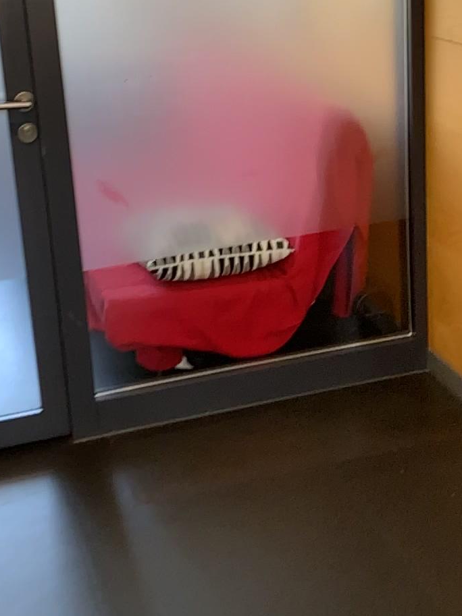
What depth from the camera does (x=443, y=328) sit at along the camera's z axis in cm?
333

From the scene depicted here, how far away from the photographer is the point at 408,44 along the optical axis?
3.15 m

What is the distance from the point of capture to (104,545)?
2728 millimetres

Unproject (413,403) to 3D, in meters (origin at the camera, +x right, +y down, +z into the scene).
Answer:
(0.55, 0.29, 3.33)

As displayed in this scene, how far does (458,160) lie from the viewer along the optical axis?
9.99 ft

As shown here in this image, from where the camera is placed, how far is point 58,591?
257cm

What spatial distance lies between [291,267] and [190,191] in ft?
1.44

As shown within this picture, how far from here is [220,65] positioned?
2.98m

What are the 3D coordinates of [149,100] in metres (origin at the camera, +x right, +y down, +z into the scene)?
(-0.23, -0.58, 2.96)

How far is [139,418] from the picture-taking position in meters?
3.22

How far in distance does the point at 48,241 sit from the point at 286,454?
890 millimetres

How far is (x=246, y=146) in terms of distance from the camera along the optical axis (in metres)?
3.11

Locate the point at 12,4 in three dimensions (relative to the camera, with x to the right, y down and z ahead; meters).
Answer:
(-0.57, -0.79, 2.73)

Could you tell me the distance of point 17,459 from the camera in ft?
10.2
